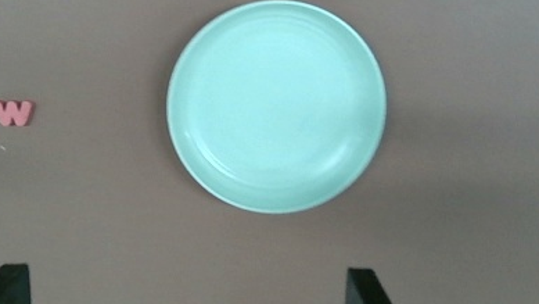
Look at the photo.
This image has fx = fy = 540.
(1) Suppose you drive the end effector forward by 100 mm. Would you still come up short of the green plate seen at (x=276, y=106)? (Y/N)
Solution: Y.
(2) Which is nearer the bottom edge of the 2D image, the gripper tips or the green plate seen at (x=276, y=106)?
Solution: The gripper tips.
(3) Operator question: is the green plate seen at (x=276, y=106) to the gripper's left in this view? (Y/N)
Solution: N.
